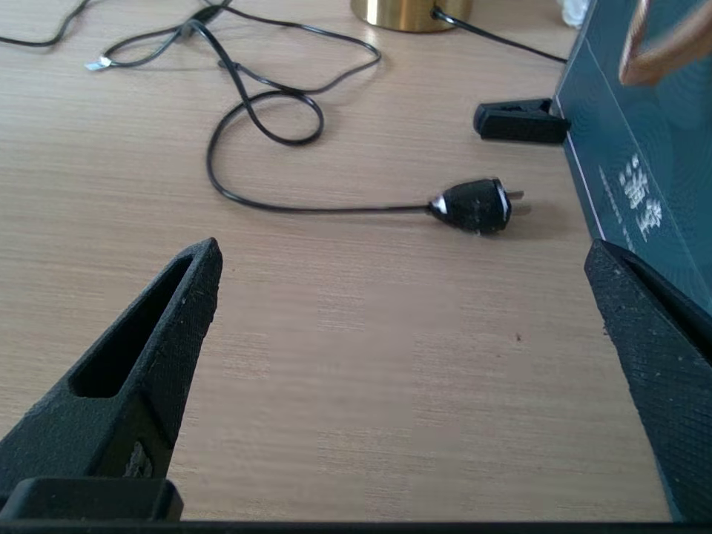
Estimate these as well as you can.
**Question:** If this image were displayed mirrored, would the black clip show up on the left or right half?
**Answer:** left

**Question:** Because of the black clip, which side of the frame is the risky lane, right or left?
**Answer:** right

